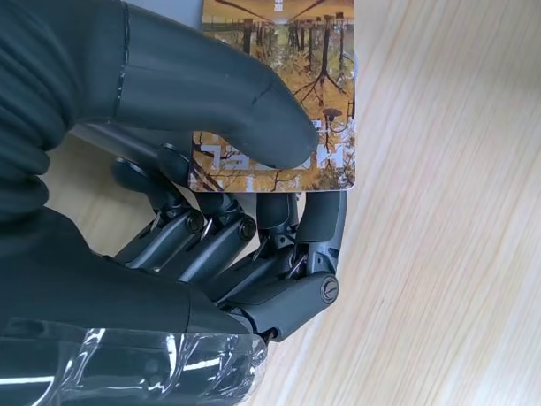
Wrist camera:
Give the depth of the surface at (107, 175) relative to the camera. Roughly 20.3 cm.
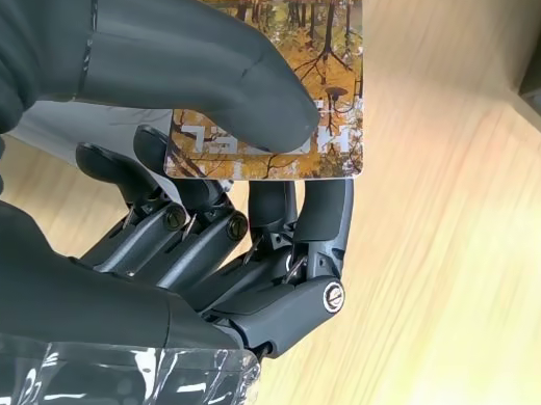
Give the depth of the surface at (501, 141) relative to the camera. Roughly 35.8 cm.
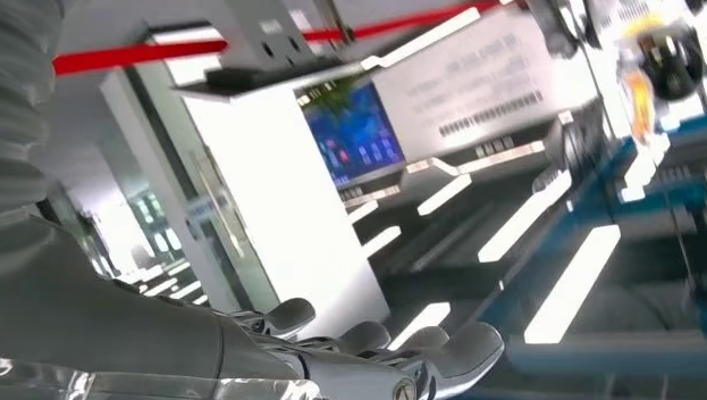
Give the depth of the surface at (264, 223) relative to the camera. Roughly 351.5 cm.
